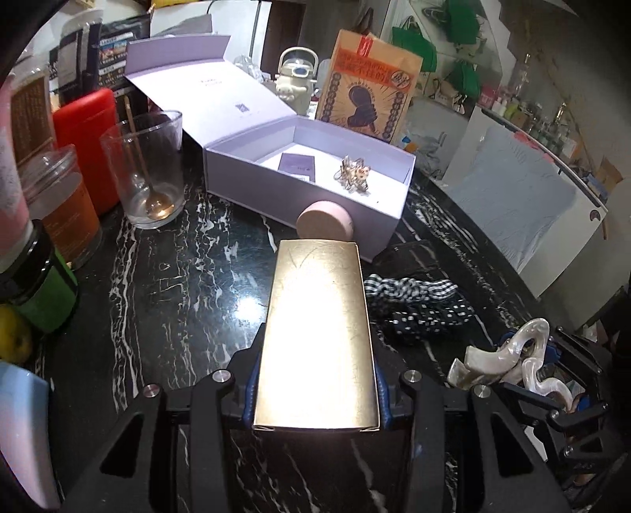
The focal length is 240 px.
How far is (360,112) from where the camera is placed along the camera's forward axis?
0.355 meters

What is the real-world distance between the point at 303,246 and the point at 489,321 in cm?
22.9

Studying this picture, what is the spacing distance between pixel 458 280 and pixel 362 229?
0.137 m

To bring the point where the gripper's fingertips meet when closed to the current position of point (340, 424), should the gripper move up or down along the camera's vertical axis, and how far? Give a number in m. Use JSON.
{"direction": "down", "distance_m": 0.018}

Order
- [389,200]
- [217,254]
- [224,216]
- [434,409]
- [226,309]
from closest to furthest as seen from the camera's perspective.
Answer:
[434,409] → [226,309] → [217,254] → [224,216] → [389,200]

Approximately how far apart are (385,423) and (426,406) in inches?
0.55

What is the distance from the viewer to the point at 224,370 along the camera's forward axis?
0.257 feet

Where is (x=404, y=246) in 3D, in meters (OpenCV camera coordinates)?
(0.104, -0.024, 0.267)

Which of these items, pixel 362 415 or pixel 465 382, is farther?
pixel 465 382

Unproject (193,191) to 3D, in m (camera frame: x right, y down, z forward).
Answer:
(-0.152, -0.094, 0.267)

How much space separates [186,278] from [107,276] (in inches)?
3.45

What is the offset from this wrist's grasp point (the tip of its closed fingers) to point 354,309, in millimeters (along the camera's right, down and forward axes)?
(18, -16, -27)

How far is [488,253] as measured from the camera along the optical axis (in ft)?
0.998

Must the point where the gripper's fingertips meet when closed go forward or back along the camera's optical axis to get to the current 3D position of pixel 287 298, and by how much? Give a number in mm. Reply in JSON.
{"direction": "back", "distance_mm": 24}

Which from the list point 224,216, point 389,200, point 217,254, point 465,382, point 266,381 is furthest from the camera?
point 389,200

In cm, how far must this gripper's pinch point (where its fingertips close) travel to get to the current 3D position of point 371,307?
7.7

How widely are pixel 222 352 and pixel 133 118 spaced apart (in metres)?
0.254

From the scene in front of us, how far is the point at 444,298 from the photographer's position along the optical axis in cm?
18.8

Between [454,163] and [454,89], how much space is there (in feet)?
3.435

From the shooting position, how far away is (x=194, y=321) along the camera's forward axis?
0.536 feet

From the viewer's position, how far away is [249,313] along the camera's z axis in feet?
0.585

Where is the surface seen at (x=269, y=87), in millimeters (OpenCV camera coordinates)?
(-89, -356, 376)

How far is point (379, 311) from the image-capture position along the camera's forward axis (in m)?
0.191

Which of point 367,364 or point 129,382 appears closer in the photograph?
point 367,364

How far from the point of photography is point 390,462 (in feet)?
0.388

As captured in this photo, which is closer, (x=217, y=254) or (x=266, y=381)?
(x=266, y=381)

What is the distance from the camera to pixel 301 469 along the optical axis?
0.111 m
